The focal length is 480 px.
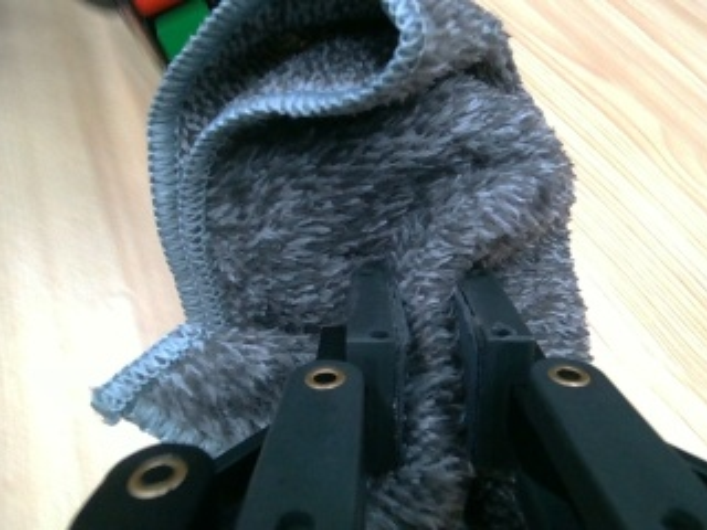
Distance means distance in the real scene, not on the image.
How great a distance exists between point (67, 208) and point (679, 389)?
25.8cm

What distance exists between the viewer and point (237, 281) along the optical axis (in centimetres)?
10.5

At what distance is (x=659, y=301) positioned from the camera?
19.2 cm

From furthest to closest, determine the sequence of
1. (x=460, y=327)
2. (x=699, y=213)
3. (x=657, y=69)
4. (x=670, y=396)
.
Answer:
1. (x=657, y=69)
2. (x=699, y=213)
3. (x=670, y=396)
4. (x=460, y=327)

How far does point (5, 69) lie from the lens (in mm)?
258

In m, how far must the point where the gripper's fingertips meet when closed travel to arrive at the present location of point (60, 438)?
0.133

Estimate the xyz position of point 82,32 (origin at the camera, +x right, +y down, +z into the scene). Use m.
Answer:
(-0.152, -0.131, 0.276)

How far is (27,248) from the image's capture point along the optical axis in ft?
0.659

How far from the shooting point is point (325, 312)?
103 millimetres

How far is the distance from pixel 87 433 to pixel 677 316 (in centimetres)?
22.5

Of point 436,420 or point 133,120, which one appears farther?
point 133,120

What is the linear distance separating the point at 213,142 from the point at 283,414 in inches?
2.29

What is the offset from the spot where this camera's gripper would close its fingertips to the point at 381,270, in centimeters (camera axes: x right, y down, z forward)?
(-0.9, -0.5, -1.3)

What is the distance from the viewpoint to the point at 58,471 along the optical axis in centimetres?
15.8

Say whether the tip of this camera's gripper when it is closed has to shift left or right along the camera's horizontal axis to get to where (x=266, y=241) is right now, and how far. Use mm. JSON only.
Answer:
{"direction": "left", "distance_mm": 33}

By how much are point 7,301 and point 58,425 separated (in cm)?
5.6

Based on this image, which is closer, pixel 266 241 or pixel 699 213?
pixel 266 241

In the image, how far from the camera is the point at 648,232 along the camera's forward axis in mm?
210

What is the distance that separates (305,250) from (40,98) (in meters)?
0.221

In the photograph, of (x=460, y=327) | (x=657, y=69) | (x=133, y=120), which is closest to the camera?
(x=460, y=327)

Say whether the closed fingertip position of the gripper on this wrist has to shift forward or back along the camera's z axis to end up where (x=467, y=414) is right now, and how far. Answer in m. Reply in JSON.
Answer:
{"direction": "back", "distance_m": 0.030}

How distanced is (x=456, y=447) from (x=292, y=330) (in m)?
0.042

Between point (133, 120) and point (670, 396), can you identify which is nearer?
point (670, 396)

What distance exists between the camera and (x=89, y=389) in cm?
17.2

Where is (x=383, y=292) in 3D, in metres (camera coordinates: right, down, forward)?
(0.006, 0.005, 0.089)

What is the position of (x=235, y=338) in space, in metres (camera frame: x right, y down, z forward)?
(-0.024, 0.015, 0.099)

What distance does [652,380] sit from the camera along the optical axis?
0.175 m
